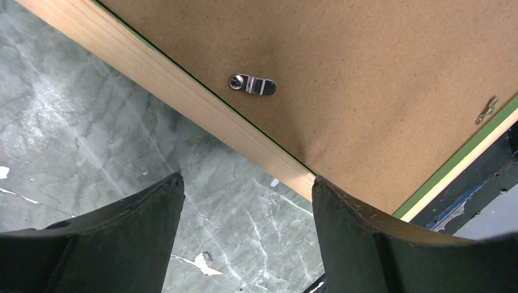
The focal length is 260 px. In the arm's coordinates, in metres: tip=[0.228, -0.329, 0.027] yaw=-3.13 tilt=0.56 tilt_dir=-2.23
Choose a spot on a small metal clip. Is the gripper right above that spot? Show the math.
Small metal clip: pixel (261, 86)
Spot straight below the gripper: (239, 165)
Gap right in the image ≈ 0.007 m
Gap up in the image ≈ 0.053 m
Image right, in the arm's axes = (cos(yaw), sin(yaw)) = (cos(-3.13), sin(-3.13)) = (-1.000, -0.012)
Image up, in the arm's axes = (-sin(yaw), cos(yaw)) = (0.012, -1.000)
Move = gap right × image right + gap up × image up = 0.007 × (-1.000, -0.012) + 0.053 × (0.012, -1.000) = (-0.006, -0.053) m
New position = tip + move = (0.228, -0.329) + (-0.006, -0.053) = (0.222, -0.382) m
Distance to move = √((-0.006)² + (-0.053)²) = 0.053 m
Lined up (within 0.02 m)? 0.053 ≥ 0.02, so no
